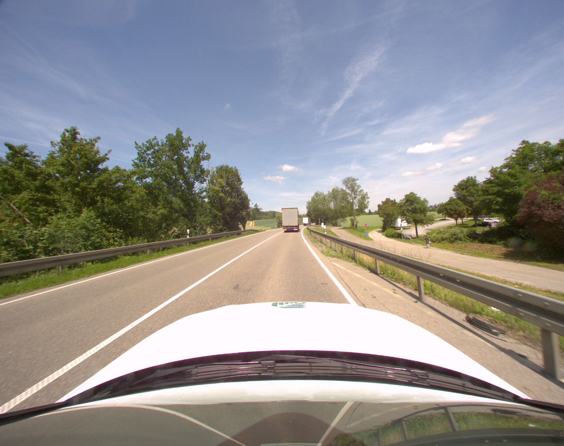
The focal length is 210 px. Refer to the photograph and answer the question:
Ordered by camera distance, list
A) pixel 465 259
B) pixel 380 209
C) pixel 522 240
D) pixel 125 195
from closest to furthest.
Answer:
pixel 125 195, pixel 465 259, pixel 522 240, pixel 380 209

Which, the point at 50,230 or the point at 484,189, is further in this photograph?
the point at 484,189

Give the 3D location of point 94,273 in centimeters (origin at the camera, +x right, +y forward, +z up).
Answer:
(-647, 713, -172)

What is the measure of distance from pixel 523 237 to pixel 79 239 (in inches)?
1693

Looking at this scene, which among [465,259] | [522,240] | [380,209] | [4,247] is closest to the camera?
[4,247]

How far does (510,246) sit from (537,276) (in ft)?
49.7

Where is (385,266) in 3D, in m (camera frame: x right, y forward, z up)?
(2.76, 5.84, -1.21)

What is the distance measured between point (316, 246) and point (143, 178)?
54.5 ft

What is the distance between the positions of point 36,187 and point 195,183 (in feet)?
47.1

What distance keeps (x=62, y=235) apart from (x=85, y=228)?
81cm

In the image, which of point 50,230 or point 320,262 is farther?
point 50,230

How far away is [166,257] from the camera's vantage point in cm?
1045

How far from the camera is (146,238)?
46.0 ft

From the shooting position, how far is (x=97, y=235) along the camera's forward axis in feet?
34.2

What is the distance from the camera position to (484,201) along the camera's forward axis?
29263 millimetres

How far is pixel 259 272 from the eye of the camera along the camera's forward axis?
6.70m

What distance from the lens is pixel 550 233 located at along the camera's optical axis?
706 inches

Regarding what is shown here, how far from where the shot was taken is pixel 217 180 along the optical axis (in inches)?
1231

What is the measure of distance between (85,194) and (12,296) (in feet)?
30.2

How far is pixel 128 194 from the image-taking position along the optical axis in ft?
45.2

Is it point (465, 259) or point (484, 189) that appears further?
point (484, 189)

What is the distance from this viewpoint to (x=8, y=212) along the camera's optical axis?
36.8 feet

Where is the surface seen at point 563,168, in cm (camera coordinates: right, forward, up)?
(2474, 1881, 464)
